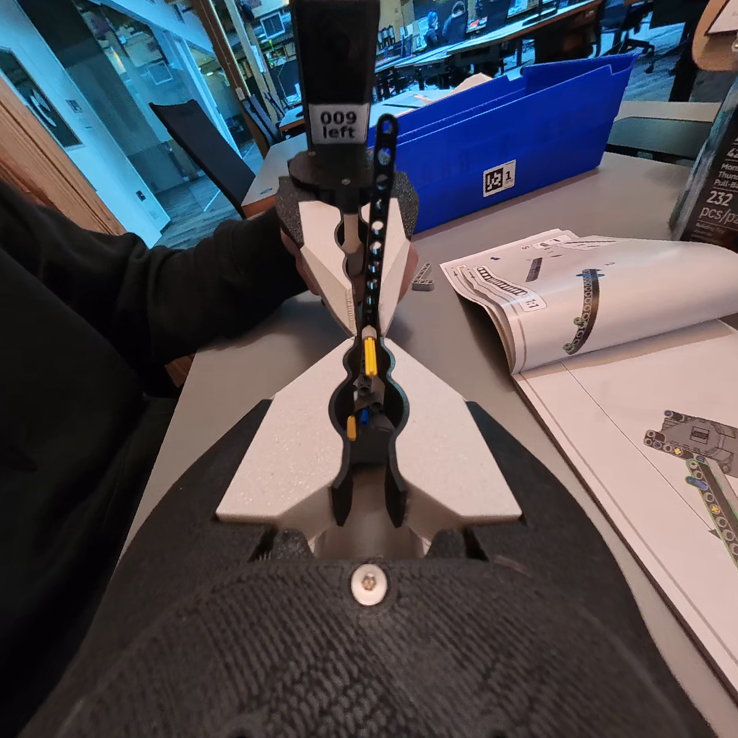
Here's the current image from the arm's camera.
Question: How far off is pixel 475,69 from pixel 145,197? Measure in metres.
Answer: 4.378 metres

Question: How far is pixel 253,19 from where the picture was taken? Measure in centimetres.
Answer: 480.3 centimetres

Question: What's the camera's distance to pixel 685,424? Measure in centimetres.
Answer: 15.8 centimetres

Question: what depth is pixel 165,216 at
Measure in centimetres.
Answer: 457.9 centimetres

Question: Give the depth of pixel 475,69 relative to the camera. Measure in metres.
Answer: 3.213 metres

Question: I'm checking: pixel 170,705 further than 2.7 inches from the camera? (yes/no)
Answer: no

